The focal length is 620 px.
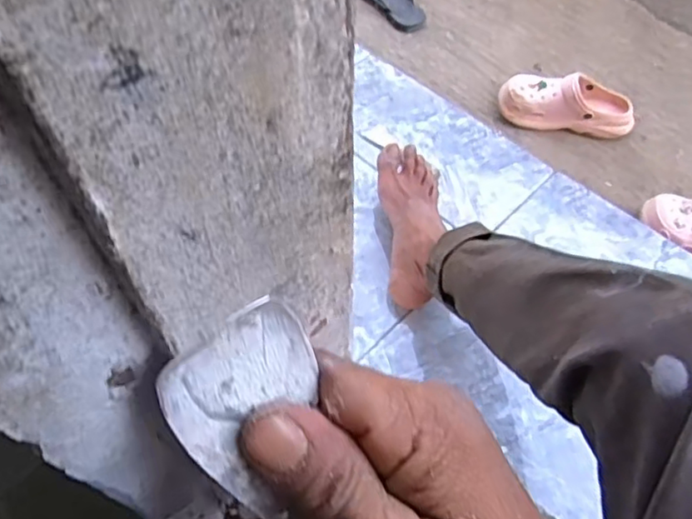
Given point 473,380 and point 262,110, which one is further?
point 473,380

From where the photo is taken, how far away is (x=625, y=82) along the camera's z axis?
1.23 meters

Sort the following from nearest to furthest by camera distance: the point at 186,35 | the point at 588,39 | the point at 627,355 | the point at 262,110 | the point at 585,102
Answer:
the point at 186,35, the point at 262,110, the point at 627,355, the point at 585,102, the point at 588,39

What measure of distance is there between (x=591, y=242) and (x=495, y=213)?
0.469 feet

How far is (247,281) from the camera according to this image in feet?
0.53

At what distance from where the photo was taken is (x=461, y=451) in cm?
18.7

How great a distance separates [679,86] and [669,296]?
0.98 m

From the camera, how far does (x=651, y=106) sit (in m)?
1.21

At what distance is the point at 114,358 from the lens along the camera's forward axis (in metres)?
0.16

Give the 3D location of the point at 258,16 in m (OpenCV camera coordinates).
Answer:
(-0.015, -0.042, 0.106)

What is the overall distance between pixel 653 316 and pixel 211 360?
367 mm

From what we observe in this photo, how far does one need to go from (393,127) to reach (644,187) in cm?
45.8

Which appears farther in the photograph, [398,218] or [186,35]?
[398,218]

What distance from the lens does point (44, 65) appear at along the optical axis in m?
0.08

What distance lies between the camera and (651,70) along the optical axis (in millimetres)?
1246

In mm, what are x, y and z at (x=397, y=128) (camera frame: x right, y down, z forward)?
(86, -219, 1031)

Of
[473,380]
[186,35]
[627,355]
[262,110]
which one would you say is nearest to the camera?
[186,35]

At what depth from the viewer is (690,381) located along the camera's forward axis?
403mm

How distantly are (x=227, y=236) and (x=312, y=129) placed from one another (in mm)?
31

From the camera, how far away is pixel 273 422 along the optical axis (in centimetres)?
18.2

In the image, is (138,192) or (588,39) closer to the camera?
(138,192)

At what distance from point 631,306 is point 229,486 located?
1.216 feet

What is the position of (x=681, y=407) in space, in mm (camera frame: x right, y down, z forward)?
(214, 94, 405)
